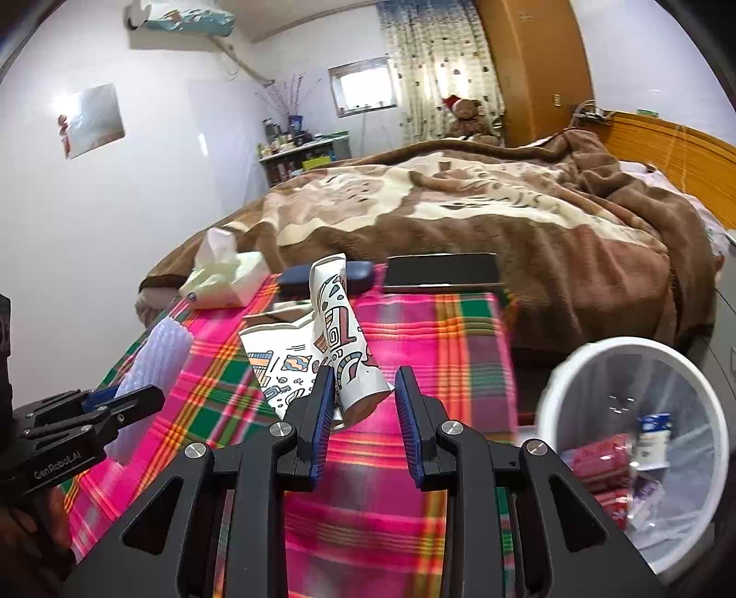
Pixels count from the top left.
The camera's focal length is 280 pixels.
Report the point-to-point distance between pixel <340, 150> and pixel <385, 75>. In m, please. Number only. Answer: 0.88
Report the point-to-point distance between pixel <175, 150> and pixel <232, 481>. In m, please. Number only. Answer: 1.96
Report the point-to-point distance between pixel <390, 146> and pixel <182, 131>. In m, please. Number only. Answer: 1.77
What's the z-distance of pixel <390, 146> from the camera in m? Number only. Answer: 2.30
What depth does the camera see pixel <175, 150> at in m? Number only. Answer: 1.30
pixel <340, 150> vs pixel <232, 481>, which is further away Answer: pixel <340, 150>
